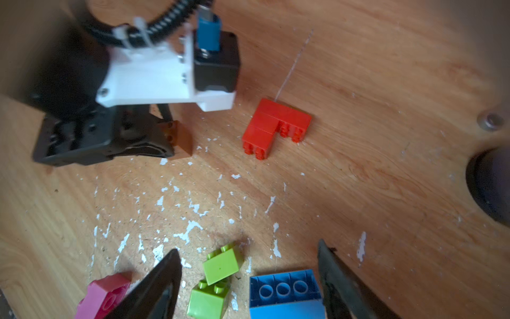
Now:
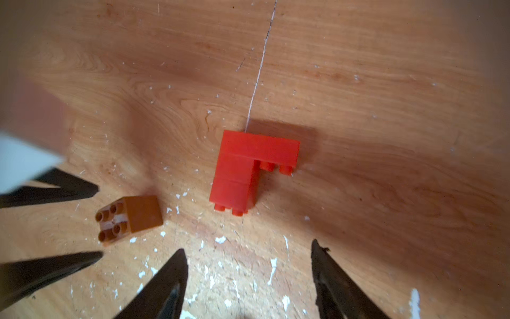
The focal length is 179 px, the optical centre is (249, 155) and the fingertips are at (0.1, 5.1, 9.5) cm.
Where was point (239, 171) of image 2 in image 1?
[267, 125]
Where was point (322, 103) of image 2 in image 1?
[328, 104]
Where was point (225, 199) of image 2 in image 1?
[254, 140]
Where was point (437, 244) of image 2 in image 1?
[383, 206]
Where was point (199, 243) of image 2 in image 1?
[218, 175]
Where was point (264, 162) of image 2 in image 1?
[285, 123]
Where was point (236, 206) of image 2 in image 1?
[260, 146]
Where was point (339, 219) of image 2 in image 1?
[324, 179]
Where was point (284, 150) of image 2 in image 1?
[301, 119]
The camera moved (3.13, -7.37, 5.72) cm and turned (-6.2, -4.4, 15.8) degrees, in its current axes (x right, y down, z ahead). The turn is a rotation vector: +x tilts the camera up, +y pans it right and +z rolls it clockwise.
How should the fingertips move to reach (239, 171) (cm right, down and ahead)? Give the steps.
Same point in image 1: (267, 125)
Lens distortion: small
Corrected for the turn = (267, 125) rotated by (6.2, 4.4, -15.8) degrees = (270, 99)
Disparity in y = 99 - 171 = -72 px
Pixels from centre = 99 - 155 = -56 px
Depth = (focal length × move down - pixels from centre × move ahead) / disparity = (179 × (-7.37) - (-56) × 5.72) / (-72) = (-1319.23 - (-320.32)) / (-72) = -998.91 / (-72) = 13.9 cm
Right of the camera = (x - centre x) × depth / focal length = (239 - 249) × 13.9 / 179 = -0.8 cm
Down from the camera = (y - centre y) × depth / focal length = (171 - 155) × 13.9 / 179 = 1.2 cm
Offset = (right, down, depth) - fingertips = (-0.8, 1.2, 13.9) - (0.1, 5.1, 9.5) = (-0.9, -3.9, 4.4) cm
Is that point where the fingertips would close? no
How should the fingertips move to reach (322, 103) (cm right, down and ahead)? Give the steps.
Same point in image 1: (328, 104)
Lens distortion: small
Corrected for the turn = (328, 104) rotated by (6.2, 4.4, -15.8) degrees = (328, 57)
Disparity in y = 57 - 103 = -46 px
Pixels from centre = 57 - 155 = -98 px
Depth = (focal length × move down - pixels from centre × move ahead) / disparity = (179 × (-7.37) - (-98) × 5.72) / (-46) = (-1319.23 - (-560.56)) / (-46) = -758.67 / (-46) = 16.5 cm
Right of the camera ≈ 6.8 cm
Down from the camera ≈ -4.5 cm
Offset = (right, down, depth) - fingertips = (6.8, -4.5, 16.5) - (0.1, 5.1, 9.5) = (6.7, -9.6, 7.0) cm
Is that point where the fingertips would close? no
